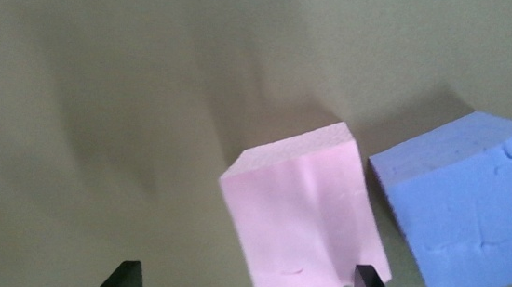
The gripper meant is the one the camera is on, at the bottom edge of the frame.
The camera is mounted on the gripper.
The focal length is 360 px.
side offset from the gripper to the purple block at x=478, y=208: right 9 centimeters
